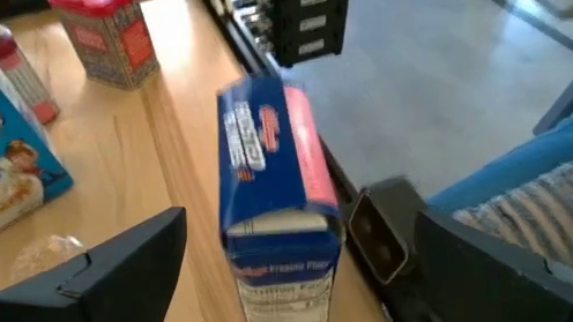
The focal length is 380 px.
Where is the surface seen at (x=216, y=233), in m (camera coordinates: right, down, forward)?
(-0.048, 0.049, 0.250)

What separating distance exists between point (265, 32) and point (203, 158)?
37.3 cm

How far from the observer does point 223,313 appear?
218 millimetres

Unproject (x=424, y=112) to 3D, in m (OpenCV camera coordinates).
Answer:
(0.534, -0.189, 1.487)

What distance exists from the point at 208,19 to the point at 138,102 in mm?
147

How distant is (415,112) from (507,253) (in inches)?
58.85

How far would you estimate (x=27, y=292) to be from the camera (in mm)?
58

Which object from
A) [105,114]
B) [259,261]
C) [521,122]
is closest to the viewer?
[259,261]

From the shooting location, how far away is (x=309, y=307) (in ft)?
0.474

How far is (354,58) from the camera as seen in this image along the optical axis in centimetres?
170.6

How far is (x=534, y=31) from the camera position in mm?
1837

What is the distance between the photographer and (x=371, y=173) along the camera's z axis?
129.9cm

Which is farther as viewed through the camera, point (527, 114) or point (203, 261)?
point (527, 114)

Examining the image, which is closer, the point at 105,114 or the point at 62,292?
the point at 62,292

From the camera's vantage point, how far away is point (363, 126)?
4.718 ft

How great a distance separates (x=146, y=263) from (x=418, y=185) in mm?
1280

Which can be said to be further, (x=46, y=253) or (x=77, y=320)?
(x=46, y=253)

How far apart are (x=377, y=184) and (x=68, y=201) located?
218 mm

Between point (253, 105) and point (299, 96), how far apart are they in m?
0.020

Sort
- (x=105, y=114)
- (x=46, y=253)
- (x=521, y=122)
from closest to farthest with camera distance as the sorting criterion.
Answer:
(x=46, y=253) → (x=105, y=114) → (x=521, y=122)

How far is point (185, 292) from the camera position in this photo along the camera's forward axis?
22.5 centimetres

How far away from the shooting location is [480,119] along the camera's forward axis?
4.797ft

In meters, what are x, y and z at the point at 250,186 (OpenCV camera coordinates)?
(-0.012, 0.008, 0.118)
